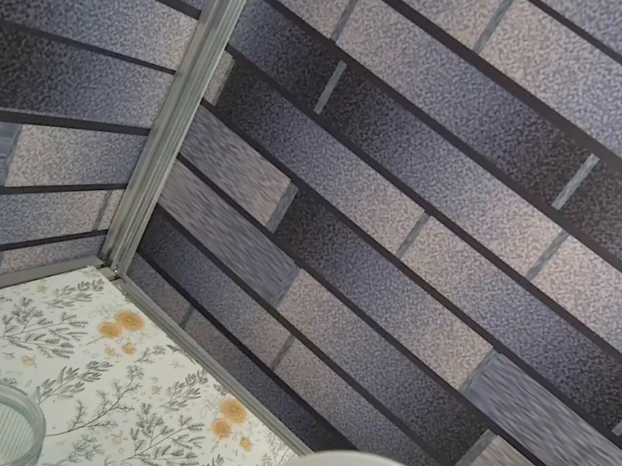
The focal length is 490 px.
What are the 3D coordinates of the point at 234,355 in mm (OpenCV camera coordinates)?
(-124, 195, 816)

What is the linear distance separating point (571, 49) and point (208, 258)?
57.5 cm

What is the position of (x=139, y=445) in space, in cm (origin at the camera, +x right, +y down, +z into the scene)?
(-19.6, 23.2, 56.0)

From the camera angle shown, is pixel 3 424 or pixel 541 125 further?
pixel 541 125

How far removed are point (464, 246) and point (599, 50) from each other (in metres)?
0.26

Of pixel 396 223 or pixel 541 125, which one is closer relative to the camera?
pixel 541 125

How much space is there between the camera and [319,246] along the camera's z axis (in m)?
0.73

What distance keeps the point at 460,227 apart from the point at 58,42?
0.51 meters

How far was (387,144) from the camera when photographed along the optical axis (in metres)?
0.67

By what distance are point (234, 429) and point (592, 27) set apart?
2.088 feet

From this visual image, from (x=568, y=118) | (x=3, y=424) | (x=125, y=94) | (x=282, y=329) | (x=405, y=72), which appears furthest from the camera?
(x=282, y=329)

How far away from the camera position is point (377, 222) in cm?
68.7

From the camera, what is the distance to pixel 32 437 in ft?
1.18

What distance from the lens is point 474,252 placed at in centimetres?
63.8

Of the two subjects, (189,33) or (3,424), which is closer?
(3,424)

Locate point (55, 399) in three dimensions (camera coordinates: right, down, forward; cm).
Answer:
(-28.5, 17.7, 55.5)

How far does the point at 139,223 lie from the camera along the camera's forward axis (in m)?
0.84

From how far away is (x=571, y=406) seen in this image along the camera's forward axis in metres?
0.61

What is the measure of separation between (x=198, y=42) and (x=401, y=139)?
1.066 ft

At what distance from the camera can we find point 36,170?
2.148 feet

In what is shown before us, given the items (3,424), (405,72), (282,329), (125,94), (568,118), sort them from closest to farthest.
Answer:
1. (3,424)
2. (568,118)
3. (405,72)
4. (125,94)
5. (282,329)

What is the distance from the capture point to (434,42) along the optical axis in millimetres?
631

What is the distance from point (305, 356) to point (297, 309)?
0.238ft
